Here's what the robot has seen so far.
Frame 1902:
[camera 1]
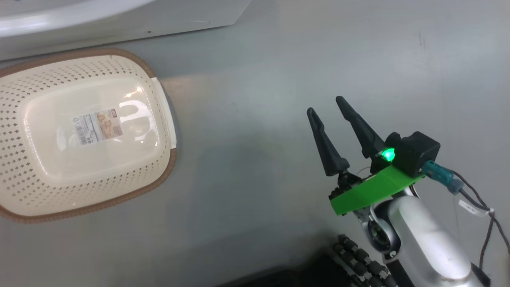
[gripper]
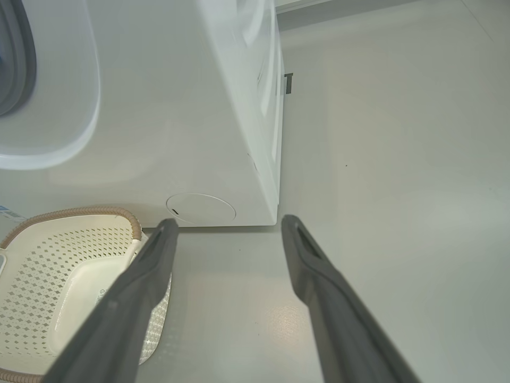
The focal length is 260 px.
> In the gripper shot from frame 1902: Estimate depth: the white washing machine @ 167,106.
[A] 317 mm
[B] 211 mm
B
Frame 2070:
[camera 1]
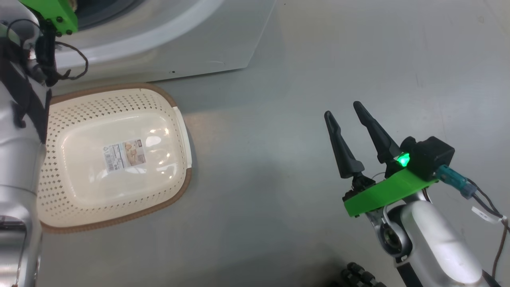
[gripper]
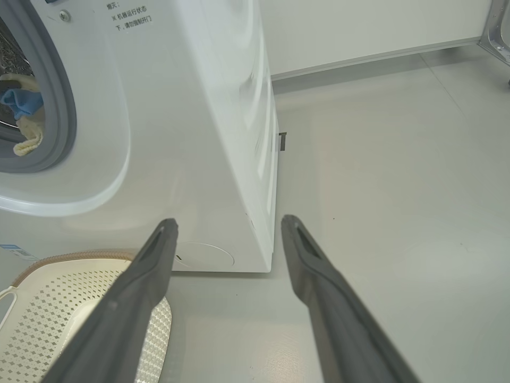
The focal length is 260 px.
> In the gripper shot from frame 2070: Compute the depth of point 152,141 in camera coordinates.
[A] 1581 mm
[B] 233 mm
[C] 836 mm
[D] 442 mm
B
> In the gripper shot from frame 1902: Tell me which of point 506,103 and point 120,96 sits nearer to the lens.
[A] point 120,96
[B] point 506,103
A
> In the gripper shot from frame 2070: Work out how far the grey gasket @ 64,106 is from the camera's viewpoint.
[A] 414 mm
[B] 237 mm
B
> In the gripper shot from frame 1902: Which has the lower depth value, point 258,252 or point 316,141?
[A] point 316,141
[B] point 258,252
B
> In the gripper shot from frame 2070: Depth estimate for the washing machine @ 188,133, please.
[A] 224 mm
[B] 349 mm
A
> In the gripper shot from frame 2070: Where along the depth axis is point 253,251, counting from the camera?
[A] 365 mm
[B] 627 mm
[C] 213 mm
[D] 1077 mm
A
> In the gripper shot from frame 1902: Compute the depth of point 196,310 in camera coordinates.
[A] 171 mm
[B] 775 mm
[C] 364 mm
C
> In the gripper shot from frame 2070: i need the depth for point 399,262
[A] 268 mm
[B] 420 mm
B
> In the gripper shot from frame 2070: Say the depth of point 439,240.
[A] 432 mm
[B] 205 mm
A
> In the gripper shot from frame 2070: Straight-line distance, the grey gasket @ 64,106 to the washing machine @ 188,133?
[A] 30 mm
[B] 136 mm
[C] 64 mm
B
